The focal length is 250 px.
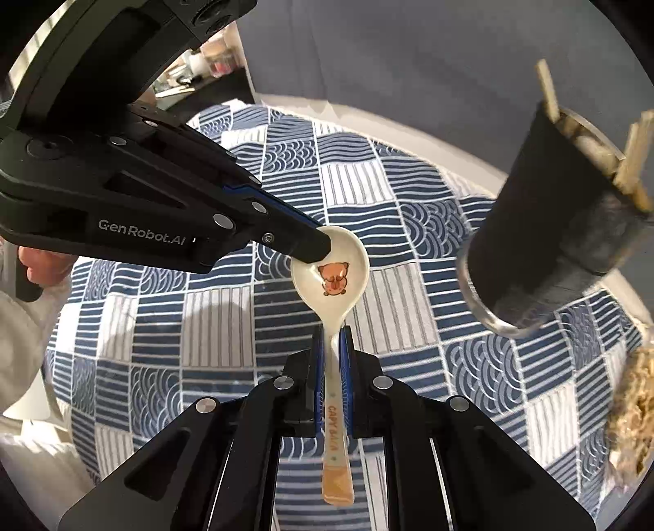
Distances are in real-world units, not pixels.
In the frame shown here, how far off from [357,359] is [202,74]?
672 millimetres

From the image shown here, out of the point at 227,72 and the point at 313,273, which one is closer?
the point at 313,273

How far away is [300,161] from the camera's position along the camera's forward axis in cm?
29.6

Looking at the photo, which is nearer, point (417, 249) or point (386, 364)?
point (386, 364)

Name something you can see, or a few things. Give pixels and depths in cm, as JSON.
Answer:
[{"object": "white ceramic spoon", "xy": [333, 271], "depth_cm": 12.1}]

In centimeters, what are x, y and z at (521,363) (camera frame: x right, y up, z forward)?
(16.8, -7.9, 15.7)

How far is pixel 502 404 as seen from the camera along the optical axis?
145mm

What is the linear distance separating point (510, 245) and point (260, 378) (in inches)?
7.97

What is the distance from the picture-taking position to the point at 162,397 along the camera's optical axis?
0.170m

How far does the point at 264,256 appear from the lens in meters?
0.231

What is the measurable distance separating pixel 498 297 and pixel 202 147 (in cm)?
21.6

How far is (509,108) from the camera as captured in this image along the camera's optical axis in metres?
0.183

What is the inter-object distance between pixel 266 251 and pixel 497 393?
0.242 meters

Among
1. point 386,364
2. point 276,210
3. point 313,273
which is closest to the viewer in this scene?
point 276,210

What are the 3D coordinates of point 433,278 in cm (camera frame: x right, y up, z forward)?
(9.3, -0.6, 20.4)

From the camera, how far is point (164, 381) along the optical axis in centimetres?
17.7

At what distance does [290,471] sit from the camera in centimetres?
14.0

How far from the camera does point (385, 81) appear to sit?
0.273 m
